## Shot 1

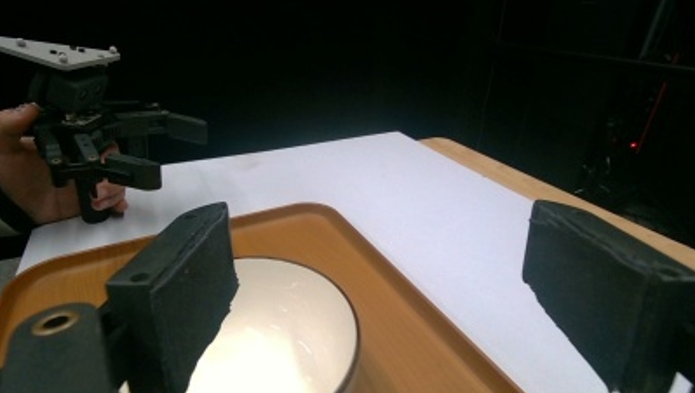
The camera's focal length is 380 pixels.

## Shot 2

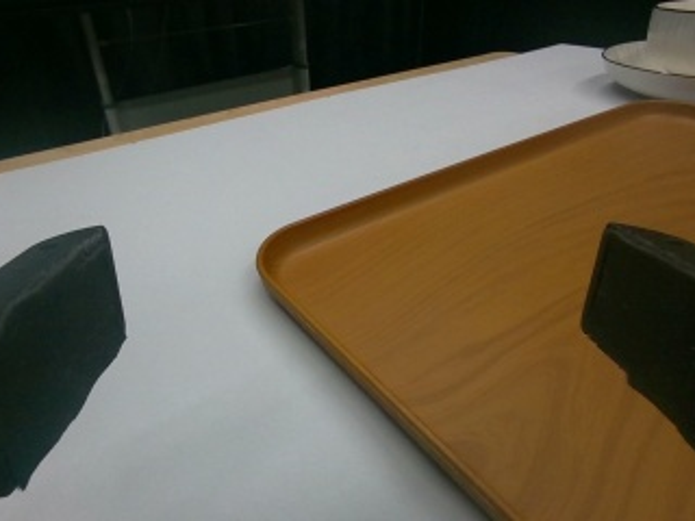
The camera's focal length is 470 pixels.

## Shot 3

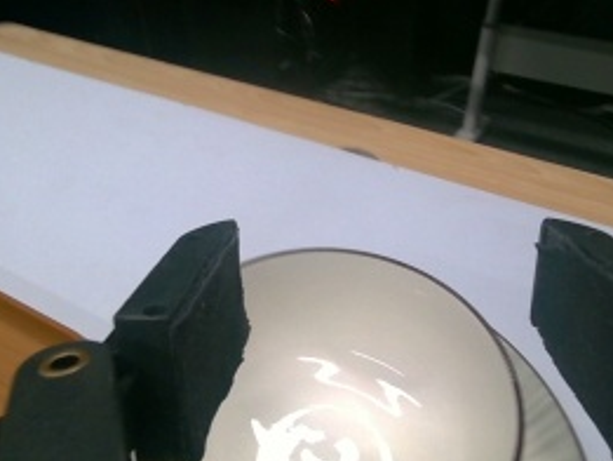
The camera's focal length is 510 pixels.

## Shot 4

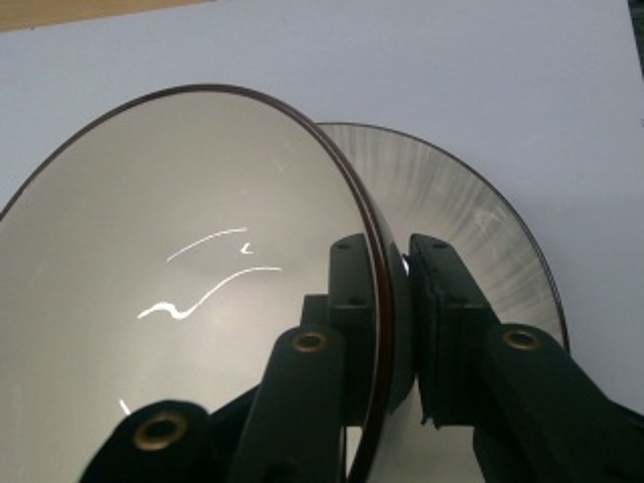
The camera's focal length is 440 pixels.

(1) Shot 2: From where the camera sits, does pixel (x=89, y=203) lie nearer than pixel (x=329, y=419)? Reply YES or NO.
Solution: NO.
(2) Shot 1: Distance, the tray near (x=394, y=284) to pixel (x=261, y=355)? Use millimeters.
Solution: 143 mm.
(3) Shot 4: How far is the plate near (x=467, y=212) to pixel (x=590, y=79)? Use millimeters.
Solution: 102 mm.
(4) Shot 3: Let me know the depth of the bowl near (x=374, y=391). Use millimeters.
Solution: 206 mm.
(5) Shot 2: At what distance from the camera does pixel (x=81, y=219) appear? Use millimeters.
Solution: 273 mm.
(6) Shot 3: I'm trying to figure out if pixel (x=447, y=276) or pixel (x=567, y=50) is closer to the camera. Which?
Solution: Pixel (x=447, y=276).
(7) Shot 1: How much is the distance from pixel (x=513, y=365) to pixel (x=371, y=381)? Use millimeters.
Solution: 92 mm.
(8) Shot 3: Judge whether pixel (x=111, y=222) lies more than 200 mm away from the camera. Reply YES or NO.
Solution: YES.
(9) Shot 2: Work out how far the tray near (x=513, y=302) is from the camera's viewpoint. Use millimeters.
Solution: 201 mm.
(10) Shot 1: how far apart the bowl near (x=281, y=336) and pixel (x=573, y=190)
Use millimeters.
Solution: 1575 mm.
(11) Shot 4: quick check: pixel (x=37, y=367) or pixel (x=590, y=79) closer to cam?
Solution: Pixel (x=37, y=367).
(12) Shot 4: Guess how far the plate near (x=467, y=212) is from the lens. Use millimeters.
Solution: 144 mm.
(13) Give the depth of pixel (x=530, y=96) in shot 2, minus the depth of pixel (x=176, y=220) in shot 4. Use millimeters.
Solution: 327 mm.
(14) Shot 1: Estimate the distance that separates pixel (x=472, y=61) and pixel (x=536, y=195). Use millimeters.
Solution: 1016 mm.
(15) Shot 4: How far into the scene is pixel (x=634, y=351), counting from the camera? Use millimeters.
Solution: 137 mm.
